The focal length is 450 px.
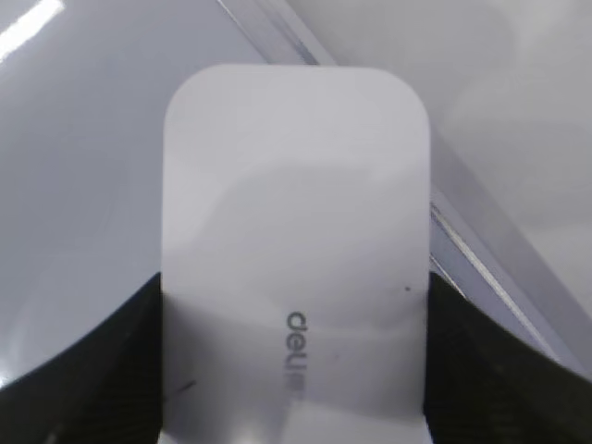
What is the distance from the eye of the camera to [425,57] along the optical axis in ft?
0.527

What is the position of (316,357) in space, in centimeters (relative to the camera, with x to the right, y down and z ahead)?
(0.4, 3.6, 10.6)

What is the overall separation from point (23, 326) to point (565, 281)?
19.4cm

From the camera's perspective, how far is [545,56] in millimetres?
160

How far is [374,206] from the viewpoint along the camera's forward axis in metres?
0.104

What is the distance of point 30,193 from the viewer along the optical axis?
15.9cm

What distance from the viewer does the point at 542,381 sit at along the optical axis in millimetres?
71

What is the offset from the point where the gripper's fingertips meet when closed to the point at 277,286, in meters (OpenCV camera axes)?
(-0.004, -0.007, -0.017)

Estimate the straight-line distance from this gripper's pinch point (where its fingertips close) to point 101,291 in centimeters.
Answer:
7.8

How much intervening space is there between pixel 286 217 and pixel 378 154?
2.6 cm

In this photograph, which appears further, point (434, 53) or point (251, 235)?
point (434, 53)

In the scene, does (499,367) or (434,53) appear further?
(434,53)

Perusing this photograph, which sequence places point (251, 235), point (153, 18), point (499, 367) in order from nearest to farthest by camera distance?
point (499, 367) → point (251, 235) → point (153, 18)

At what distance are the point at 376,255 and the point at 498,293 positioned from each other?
0.277ft

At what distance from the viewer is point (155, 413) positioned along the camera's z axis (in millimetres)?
97

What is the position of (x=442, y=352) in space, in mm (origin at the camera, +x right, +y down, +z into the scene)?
(30, 30, 94)

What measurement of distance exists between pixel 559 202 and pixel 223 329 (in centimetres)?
12.9

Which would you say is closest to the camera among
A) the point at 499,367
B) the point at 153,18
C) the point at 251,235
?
the point at 499,367

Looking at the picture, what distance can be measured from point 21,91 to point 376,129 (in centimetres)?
12.6

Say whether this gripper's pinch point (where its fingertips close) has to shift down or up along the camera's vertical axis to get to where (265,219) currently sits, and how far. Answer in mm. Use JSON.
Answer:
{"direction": "up", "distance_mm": 22}

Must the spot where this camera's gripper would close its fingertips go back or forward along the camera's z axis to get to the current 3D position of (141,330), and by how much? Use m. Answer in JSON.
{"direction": "back", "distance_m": 0.033}

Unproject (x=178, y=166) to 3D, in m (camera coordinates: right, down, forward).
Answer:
(-0.027, -0.009, 0.104)

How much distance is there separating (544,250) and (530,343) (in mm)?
34

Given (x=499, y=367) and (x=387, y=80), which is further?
(x=387, y=80)

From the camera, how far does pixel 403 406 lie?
10.5cm

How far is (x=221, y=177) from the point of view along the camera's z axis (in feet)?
0.341

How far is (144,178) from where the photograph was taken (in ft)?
0.516
